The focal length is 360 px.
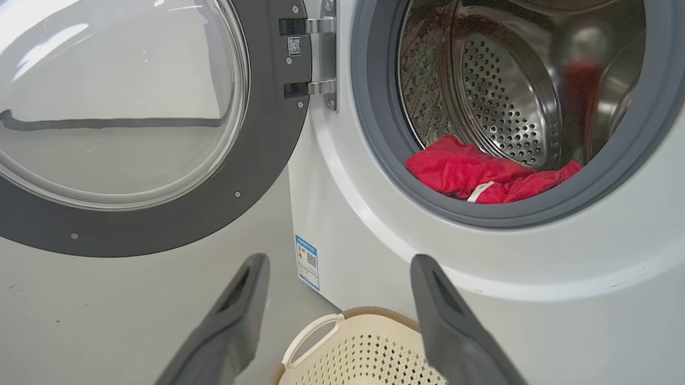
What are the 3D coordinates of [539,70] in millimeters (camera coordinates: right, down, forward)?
(337, -208, 623)

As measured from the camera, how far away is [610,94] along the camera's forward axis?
1.809 ft

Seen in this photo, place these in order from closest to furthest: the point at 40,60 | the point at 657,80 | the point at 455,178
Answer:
the point at 657,80 → the point at 40,60 → the point at 455,178

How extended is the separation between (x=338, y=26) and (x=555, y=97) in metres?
0.411

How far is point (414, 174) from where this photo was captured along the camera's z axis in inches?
17.71

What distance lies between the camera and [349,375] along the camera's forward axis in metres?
0.524

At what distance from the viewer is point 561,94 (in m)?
0.613

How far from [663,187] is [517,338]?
0.677 feet

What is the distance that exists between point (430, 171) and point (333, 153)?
0.484 ft

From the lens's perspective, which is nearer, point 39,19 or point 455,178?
point 39,19

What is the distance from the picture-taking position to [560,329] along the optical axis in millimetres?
345

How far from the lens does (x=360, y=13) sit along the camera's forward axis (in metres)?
0.414

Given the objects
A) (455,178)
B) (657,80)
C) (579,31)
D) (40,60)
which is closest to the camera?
(657,80)

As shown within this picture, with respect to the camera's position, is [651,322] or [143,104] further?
[143,104]

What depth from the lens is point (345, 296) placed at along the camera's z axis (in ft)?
2.036

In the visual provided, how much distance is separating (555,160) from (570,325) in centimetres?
38.9

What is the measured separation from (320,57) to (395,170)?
0.579ft

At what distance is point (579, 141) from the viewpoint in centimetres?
61.2

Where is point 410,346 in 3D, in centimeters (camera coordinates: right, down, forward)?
(9.1, 20.8, 47.6)

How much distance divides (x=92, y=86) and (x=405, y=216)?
0.380 meters

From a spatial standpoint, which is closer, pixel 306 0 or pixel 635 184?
pixel 635 184

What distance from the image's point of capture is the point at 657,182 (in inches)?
10.63

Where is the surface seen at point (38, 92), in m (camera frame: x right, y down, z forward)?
(-0.283, -0.094, 0.315)
